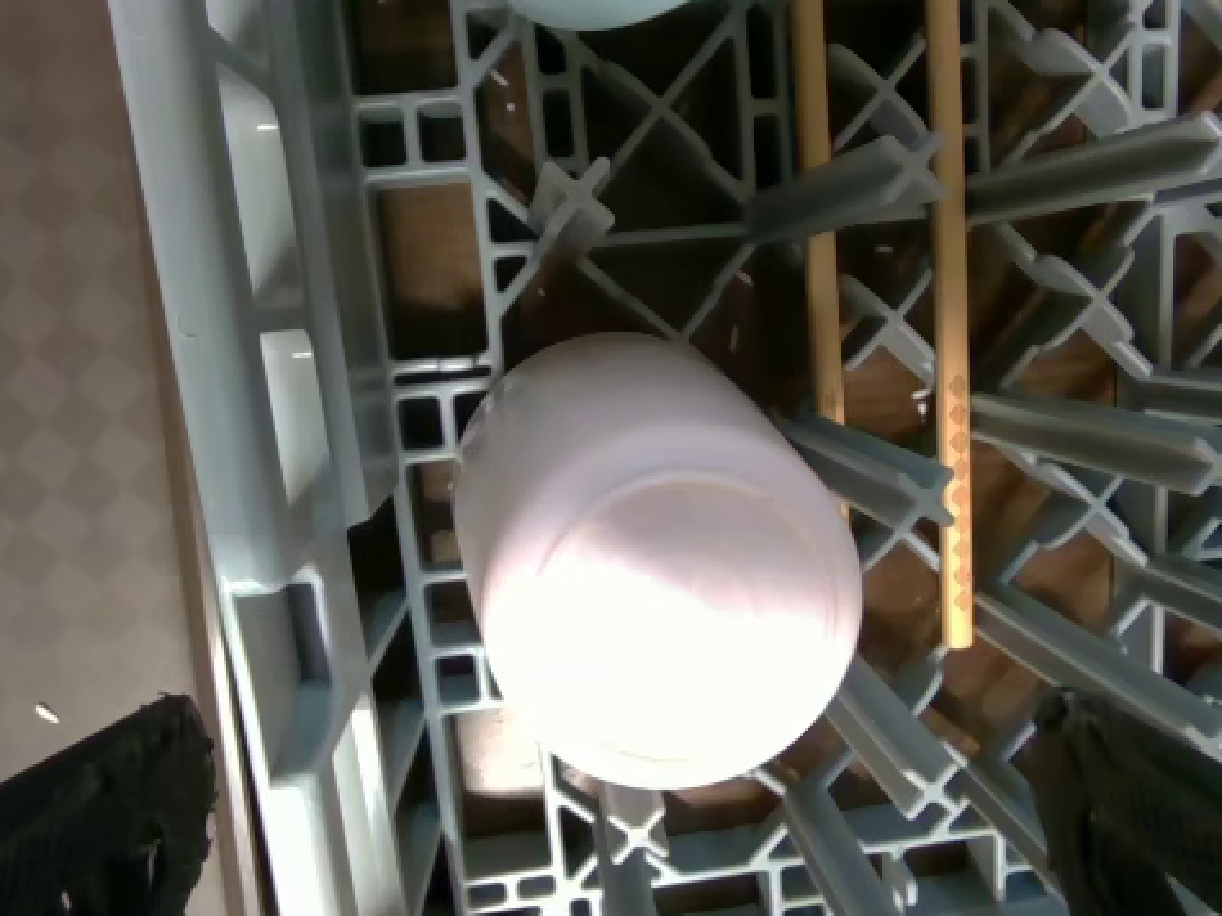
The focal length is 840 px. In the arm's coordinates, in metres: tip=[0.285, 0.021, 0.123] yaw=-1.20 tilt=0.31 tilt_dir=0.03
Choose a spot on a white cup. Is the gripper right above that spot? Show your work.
White cup: at (657, 549)
Where the gripper would land: (583, 679)
Offset right in the image ≈ 0.009 m
Offset up in the image ≈ 0.019 m
Image right, in the arm's axes = (cos(yaw), sin(yaw)) = (cos(-1.20), sin(-1.20)) = (0.362, -0.932)
Image up, in the arm's axes = (-sin(yaw), cos(yaw)) = (0.932, 0.362)
Move = offset right × image right + offset up × image up = 0.009 × (0.362, -0.932) + 0.019 × (0.932, 0.362) = (0.021, -0.002) m
New position = tip + move = (0.285, 0.021) + (0.021, -0.002) = (0.306, 0.019) m
Distance to move = √(0.021² + (-0.002)²) = 0.021 m
Lined up (within 0.02 m)? 0.021 ≥ 0.02, so no
